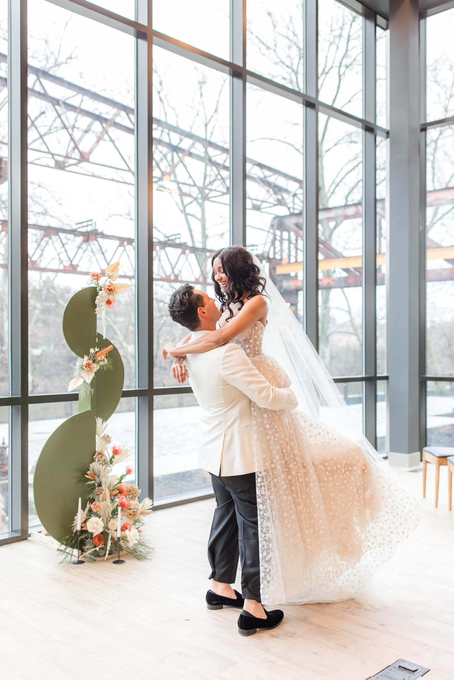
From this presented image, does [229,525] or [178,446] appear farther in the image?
[178,446]

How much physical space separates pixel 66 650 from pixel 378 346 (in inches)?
204

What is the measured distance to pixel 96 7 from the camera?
4145mm

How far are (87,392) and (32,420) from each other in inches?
21.9

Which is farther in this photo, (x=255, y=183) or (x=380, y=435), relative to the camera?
(x=380, y=435)

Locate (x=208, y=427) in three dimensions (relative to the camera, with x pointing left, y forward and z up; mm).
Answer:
(83, 2564, -387)

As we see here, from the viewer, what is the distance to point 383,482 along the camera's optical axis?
111 inches

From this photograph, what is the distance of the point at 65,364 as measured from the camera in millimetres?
4043

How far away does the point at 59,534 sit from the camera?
11.0ft

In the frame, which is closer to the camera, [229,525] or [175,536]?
[229,525]

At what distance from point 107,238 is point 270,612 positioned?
9.46 feet

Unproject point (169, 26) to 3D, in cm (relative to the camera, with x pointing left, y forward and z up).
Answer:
(47, 473, 255)

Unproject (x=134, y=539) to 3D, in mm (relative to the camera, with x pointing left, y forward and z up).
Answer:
(533, 3348, -1155)

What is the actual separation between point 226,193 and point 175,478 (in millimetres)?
2505

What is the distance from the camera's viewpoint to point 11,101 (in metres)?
3.78

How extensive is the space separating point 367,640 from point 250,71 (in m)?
4.63

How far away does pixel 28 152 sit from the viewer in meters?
3.87

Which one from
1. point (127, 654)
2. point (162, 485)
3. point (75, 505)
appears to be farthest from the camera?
point (162, 485)

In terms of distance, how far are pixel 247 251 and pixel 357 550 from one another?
1.47m

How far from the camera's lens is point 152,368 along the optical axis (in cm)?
446

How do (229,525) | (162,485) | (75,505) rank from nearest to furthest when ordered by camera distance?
1. (229,525)
2. (75,505)
3. (162,485)

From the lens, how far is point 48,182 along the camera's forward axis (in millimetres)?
4004

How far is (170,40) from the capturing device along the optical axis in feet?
15.1
